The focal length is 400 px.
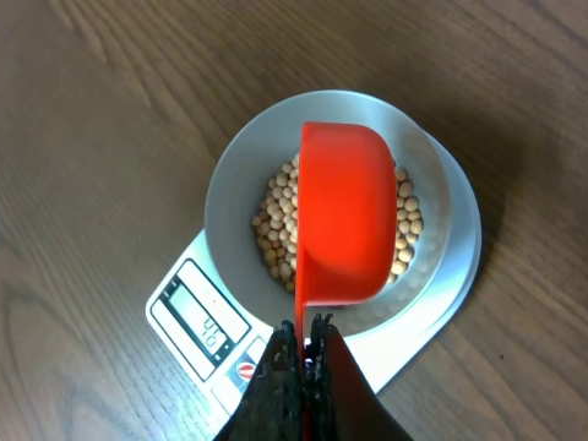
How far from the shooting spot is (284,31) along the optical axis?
302mm

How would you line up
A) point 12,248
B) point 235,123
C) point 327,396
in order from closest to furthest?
point 327,396, point 235,123, point 12,248

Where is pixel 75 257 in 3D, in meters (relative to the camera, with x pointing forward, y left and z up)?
(0.339, 0.187, -0.032)

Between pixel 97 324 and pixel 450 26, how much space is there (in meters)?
0.345

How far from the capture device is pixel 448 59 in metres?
0.260

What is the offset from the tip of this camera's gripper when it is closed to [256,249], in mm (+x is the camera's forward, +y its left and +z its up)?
(133, 21, 18)

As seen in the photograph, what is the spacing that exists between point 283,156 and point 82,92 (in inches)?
9.55

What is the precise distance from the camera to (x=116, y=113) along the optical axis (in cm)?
34.5

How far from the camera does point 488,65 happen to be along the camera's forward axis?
0.252m

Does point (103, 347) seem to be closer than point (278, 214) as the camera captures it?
No

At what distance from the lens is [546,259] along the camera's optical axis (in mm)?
227

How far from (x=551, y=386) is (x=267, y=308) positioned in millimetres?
164

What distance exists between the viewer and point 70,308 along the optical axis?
333 millimetres

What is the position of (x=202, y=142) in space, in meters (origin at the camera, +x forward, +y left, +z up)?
(0.313, 0.072, 0.061)

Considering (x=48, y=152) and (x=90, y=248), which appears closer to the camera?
(x=90, y=248)

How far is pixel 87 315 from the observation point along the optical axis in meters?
0.326

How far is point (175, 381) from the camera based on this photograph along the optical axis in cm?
29.3

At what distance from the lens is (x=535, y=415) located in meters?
0.219

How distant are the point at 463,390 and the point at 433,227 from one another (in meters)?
0.110

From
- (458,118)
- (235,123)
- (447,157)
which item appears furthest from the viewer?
(235,123)

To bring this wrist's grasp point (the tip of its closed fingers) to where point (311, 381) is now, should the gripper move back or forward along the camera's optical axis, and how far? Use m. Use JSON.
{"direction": "back", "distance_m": 0.022}

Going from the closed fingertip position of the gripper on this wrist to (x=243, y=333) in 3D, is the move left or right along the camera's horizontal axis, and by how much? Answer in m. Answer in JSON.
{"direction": "left", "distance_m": 0.033}

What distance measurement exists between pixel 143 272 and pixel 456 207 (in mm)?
235

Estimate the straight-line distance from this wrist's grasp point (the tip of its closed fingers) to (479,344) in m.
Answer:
0.180

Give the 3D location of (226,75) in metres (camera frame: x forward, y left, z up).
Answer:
(0.314, 0.054, 0.115)

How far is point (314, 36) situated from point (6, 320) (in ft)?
1.183
